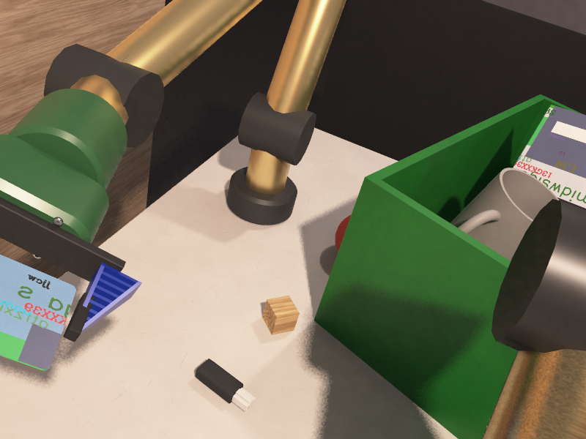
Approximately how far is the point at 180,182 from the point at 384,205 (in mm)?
319

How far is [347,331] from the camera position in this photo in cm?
53.5

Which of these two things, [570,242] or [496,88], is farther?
[496,88]

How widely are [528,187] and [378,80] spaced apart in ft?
2.275

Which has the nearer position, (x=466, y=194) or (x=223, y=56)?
(x=466, y=194)

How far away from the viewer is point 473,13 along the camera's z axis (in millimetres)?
1064

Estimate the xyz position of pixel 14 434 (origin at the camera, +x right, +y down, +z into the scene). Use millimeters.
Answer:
(-197, 152, 405)

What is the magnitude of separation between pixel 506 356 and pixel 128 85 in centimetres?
34.5

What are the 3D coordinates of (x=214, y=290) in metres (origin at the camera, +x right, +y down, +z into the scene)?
(-0.077, 0.070, 0.564)

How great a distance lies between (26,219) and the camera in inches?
11.26

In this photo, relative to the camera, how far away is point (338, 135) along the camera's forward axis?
1291 mm

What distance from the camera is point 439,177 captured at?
0.579 meters

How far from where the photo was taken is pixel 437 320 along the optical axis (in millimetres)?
462

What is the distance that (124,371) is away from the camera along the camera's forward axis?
1.532ft

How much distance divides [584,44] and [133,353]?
3.107 feet

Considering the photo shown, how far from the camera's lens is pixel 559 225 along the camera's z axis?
220 mm

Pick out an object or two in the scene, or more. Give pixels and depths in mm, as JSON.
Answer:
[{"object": "plug", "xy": [224, 385], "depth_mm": 463}, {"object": "block", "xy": [280, 314], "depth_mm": 524}]
